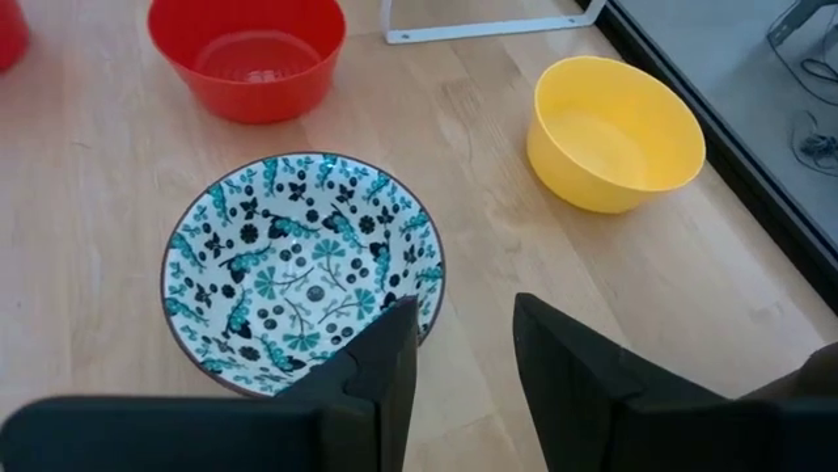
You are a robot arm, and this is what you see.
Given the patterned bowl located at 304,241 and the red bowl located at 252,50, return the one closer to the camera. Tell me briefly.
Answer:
The closer one is the patterned bowl.
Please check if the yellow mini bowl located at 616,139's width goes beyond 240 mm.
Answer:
No.
